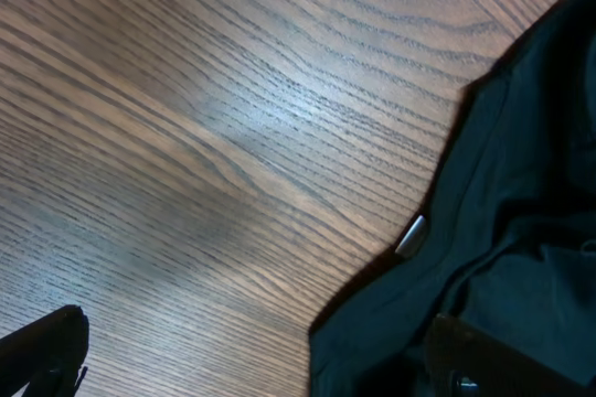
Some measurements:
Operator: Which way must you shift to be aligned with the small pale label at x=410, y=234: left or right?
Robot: Right, as far as I can tell.
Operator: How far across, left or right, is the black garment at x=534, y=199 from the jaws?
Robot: 16.6 cm right, roughly.
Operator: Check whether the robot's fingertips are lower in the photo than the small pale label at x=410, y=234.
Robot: Yes.
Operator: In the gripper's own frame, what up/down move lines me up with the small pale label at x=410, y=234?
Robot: It's 3.7 cm down.
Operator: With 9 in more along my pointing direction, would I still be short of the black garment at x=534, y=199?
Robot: No.
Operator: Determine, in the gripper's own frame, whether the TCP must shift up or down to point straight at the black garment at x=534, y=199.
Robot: Move the gripper down.
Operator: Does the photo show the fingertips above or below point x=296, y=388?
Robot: The fingertips appear above point x=296, y=388 in the photo.
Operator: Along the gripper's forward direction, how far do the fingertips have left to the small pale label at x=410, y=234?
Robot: Something like 10.6 cm.
